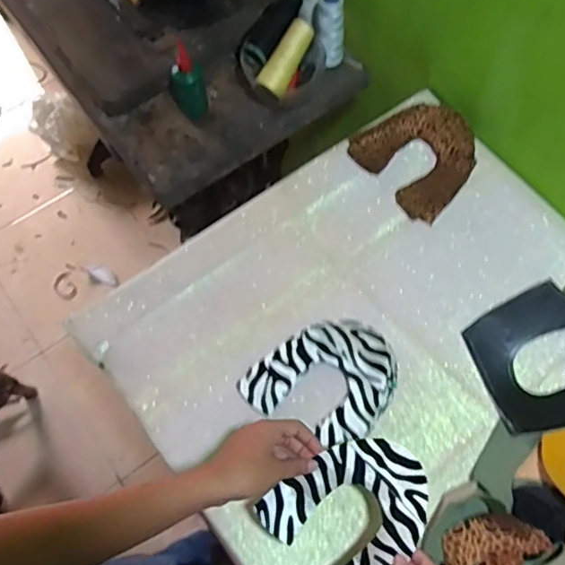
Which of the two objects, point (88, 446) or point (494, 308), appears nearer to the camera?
point (494, 308)

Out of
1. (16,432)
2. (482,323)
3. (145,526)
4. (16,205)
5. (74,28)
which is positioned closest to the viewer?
(145,526)

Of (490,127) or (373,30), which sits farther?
(373,30)

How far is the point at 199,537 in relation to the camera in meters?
1.237

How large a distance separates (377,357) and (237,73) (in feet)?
1.647

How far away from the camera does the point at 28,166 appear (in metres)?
1.725

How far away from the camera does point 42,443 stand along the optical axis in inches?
55.64

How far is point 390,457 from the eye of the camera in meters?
0.570

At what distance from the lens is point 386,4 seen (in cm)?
82.7

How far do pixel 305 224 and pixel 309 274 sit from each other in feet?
0.240

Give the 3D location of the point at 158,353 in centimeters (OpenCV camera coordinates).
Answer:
(-15.4, 9.0, 70.5)

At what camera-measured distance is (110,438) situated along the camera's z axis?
145.7cm

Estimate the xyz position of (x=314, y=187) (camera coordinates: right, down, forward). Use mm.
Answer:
(45, -130, 785)

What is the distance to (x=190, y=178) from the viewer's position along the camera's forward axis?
32.07 inches

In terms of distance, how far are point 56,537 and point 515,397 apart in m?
0.510

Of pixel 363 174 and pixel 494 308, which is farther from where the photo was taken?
pixel 363 174

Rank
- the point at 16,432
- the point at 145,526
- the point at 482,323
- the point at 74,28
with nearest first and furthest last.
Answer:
1. the point at 145,526
2. the point at 482,323
3. the point at 74,28
4. the point at 16,432

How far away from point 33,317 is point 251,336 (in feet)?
3.354

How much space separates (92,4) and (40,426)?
0.994 metres

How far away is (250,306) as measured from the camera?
0.723 m

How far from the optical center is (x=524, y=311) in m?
0.695

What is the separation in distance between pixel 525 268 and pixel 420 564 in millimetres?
397

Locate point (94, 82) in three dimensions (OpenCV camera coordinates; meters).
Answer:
(-0.271, -0.288, 0.840)
